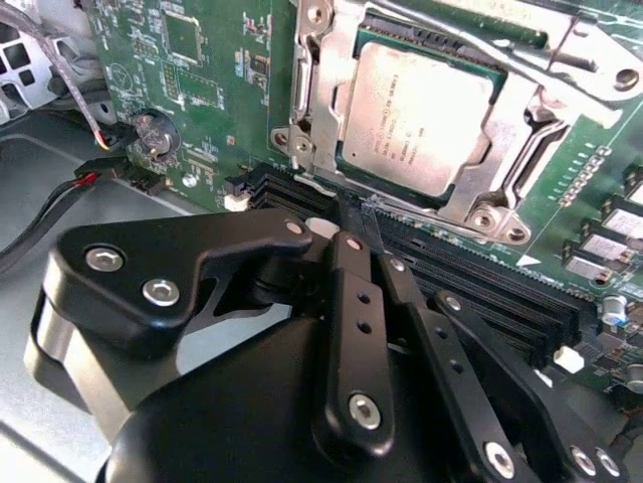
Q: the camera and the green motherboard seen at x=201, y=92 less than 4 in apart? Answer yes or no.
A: no
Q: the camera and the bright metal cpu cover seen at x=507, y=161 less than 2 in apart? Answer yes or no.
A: no
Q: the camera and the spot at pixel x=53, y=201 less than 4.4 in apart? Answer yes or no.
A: no
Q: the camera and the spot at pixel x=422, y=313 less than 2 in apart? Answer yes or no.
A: no
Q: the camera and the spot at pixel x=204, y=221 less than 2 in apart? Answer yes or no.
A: no
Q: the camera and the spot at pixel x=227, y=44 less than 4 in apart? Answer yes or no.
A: no
